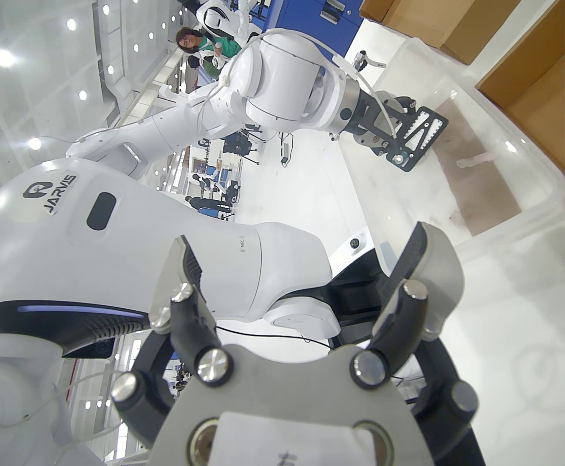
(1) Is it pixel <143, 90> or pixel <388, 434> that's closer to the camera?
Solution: Pixel <388, 434> is closer to the camera.
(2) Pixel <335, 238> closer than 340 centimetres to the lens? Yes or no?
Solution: Yes
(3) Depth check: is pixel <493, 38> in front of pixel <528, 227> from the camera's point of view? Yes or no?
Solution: No
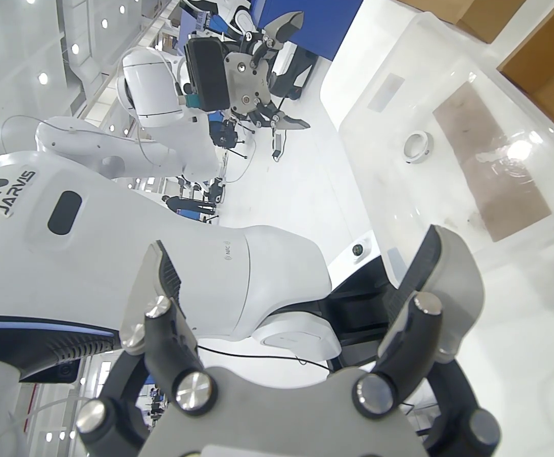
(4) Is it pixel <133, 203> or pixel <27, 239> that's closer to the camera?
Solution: Pixel <27, 239> is closer to the camera.
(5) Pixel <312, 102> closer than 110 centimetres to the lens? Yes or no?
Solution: No
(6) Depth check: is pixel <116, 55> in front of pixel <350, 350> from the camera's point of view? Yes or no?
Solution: No
